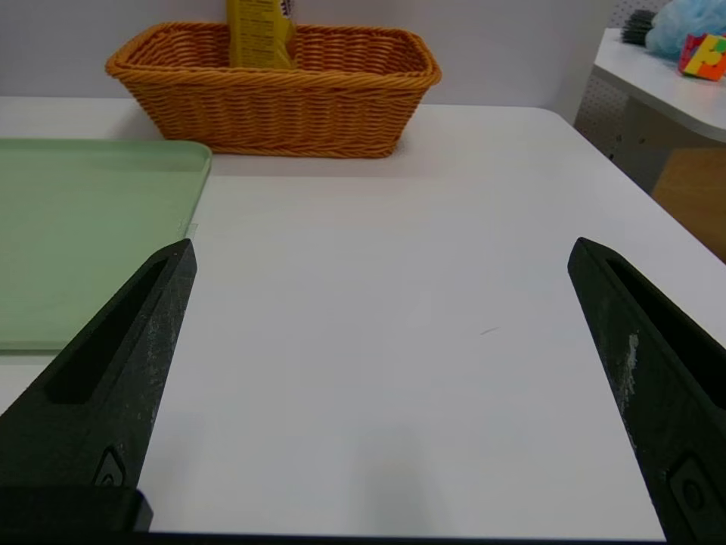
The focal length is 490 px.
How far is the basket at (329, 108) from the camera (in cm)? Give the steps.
Real span ≈ 25.3 cm
Edges: (126, 86), (424, 93)
Apparent span = sqrt((424 - 126)^2 + (93 - 86)^2) = 298 px
Depth = focal length * real span / apparent span = 490 * 25.3 / 298 = 41.6 cm
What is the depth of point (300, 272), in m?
0.337
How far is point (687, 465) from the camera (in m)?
0.073
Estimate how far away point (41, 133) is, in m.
0.506
